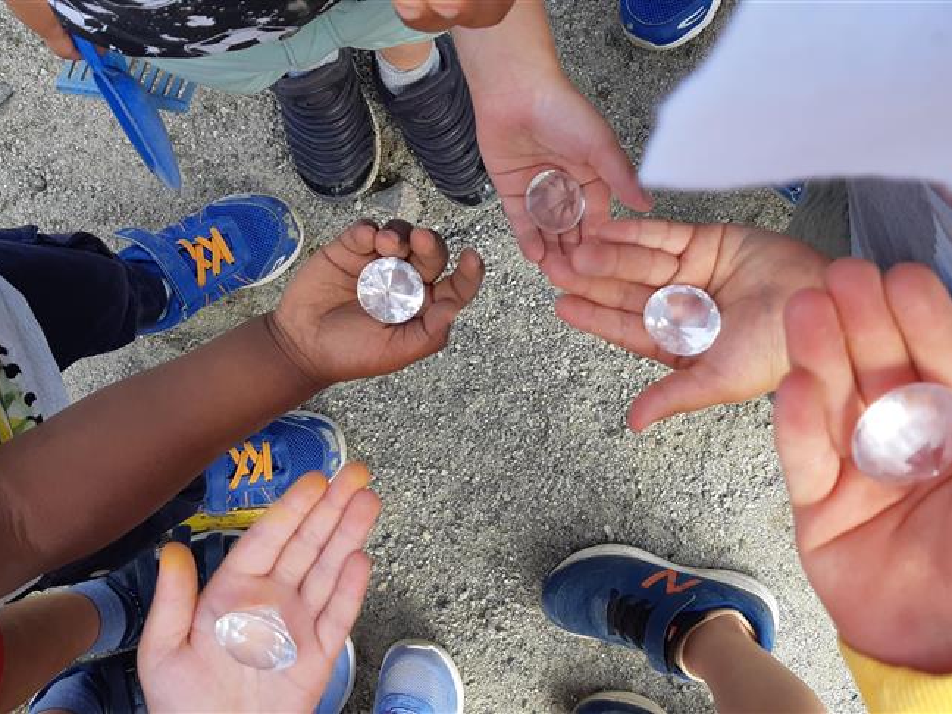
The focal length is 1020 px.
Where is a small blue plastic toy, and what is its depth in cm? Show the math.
Location: (132, 102)
Opposite edges: (74, 38), (179, 187)
Span in pixels = √((179 − 74)² + (187 − 38)²) = 182 px
Physical span ≈ 12.4 cm
Depth = focal length × physical span / span in pixels = 1020 × 12.4 / 182 = 69.5 cm
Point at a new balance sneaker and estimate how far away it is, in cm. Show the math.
Location: (648, 600)
Opposite edges: (542, 591), (774, 614)
Span in pixels = √((774 − 542)² + (614 − 591)²) = 233 px
Physical span ≈ 19.5 cm
Depth = focal length × physical span / span in pixels = 1020 × 19.5 / 233 = 85.4 cm
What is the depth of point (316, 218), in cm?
92.2
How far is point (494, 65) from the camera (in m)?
0.643
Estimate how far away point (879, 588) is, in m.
0.463
